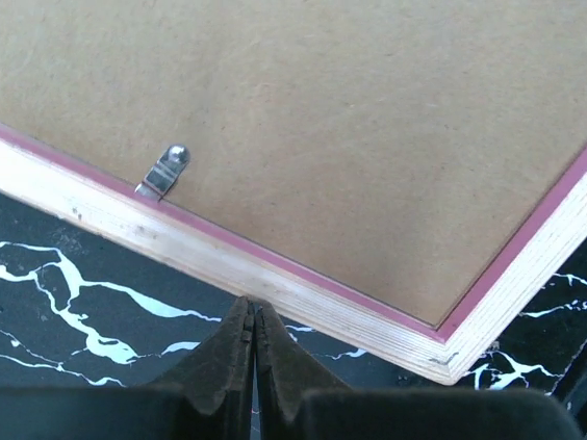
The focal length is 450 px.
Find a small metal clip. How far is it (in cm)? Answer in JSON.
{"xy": [167, 170], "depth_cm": 14.3}
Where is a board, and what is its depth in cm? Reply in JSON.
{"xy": [384, 124], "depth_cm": 13.8}
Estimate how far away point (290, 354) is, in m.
0.096
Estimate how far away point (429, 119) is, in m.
0.137
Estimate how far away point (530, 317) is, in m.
0.174
